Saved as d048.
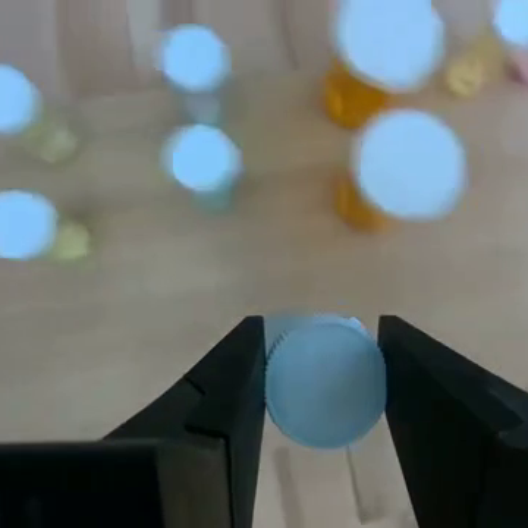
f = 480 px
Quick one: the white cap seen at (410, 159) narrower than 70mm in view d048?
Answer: Yes.
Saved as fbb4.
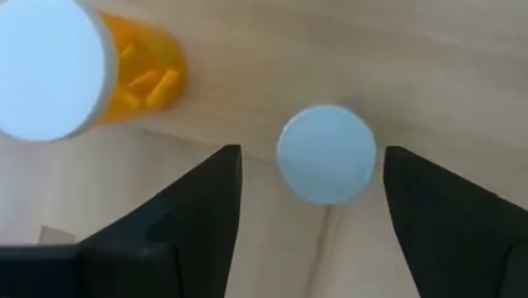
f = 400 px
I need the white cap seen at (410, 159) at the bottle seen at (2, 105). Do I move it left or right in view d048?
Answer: Left.
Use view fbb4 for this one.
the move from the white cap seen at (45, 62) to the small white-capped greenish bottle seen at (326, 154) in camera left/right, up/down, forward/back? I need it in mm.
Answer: Right: 78mm, down: 24mm, back: 7mm.
